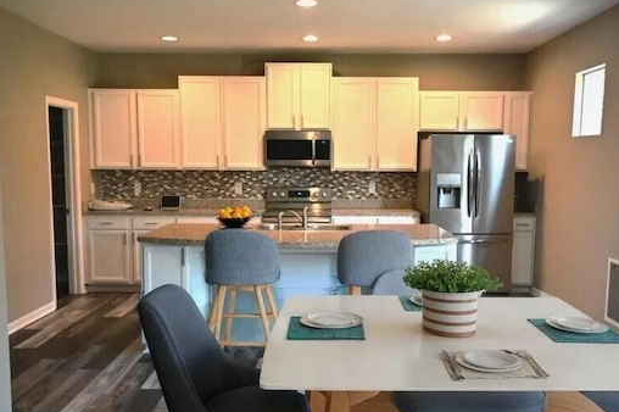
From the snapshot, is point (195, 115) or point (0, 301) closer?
point (0, 301)

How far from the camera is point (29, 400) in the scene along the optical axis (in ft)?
10.4

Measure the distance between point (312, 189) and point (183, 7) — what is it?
8.07 feet

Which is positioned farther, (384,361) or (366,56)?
(366,56)

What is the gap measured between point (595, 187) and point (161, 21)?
385 cm

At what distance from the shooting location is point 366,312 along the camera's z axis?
2094 millimetres

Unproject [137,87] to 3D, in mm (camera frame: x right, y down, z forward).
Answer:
(-1896, -1305, 6264)

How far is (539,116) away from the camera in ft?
18.7

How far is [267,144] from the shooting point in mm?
5867

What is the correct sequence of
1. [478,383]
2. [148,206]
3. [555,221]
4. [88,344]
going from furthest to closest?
[148,206] → [555,221] → [88,344] → [478,383]

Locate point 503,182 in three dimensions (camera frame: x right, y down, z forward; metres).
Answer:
(1.87, -0.23, 5.36)

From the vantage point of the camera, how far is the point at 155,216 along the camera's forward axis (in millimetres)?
5731

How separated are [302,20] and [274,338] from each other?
11.6 feet

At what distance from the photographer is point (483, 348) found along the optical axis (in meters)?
1.69

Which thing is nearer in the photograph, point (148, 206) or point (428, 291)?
point (428, 291)

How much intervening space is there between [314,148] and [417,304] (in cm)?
379

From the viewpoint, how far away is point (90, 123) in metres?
6.01

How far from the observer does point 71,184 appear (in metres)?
5.65

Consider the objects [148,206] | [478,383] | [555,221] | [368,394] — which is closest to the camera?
[478,383]

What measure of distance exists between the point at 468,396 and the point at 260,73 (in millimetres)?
4943

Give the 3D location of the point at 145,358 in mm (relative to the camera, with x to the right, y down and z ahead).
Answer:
(-1119, 1046, 3816)

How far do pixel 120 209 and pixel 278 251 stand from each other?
116 inches

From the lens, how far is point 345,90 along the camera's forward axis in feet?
19.3
